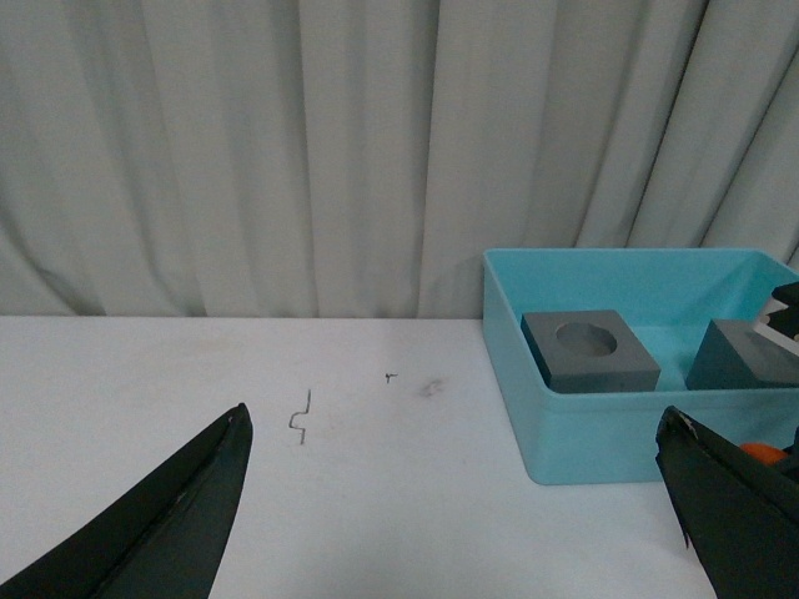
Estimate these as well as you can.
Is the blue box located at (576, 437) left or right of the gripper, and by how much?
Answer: Right by 11.9 centimeters
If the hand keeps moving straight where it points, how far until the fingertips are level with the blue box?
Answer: About 18.5 centimeters
